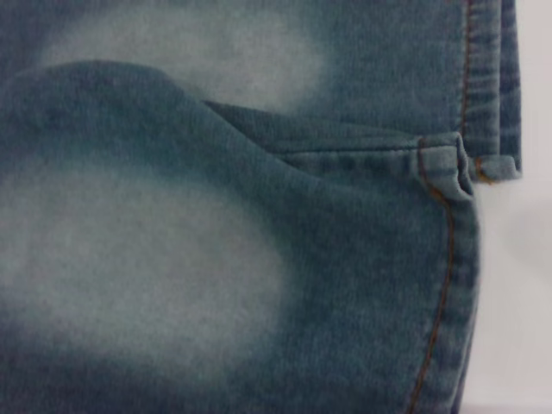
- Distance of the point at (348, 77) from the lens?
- around 0.282m
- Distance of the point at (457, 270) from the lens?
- around 0.235m
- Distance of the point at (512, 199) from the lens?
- around 0.246m
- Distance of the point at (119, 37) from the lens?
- around 0.321m
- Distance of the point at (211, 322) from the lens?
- around 0.251m
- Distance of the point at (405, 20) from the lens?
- around 0.288m
